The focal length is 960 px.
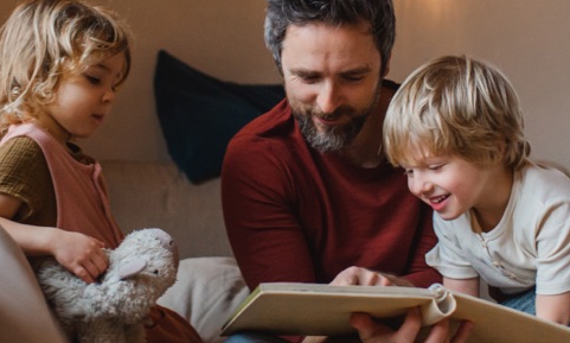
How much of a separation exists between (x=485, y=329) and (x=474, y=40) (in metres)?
1.97

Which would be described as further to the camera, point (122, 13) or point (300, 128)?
point (122, 13)

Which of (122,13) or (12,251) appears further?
(122,13)

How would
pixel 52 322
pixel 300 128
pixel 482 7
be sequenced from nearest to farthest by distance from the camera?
pixel 52 322
pixel 300 128
pixel 482 7

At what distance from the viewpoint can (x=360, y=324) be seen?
4.63 feet

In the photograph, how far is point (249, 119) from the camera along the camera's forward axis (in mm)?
2747

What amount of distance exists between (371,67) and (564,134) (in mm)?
1639

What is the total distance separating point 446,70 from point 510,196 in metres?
0.24

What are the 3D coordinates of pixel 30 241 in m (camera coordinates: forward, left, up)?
(1.43, 0.37, -0.10)

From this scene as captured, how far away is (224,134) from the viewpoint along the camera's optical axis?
269 centimetres

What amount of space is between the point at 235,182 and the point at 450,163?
18.8 inches

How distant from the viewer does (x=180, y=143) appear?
2727 millimetres

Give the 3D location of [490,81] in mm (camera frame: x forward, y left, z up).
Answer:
(1607, -343, 151)

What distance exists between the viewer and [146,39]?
2.76 metres

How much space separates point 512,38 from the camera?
10.5ft

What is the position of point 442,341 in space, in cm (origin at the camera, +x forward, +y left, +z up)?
(141, -23, -25)

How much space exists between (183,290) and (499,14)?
1.56 m

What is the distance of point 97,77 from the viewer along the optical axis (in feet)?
5.44

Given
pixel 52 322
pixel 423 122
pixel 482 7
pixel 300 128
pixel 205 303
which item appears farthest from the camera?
pixel 482 7

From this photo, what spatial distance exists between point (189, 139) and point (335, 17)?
1.05 m

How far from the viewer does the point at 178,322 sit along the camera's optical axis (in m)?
1.88

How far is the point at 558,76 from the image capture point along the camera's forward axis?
126 inches
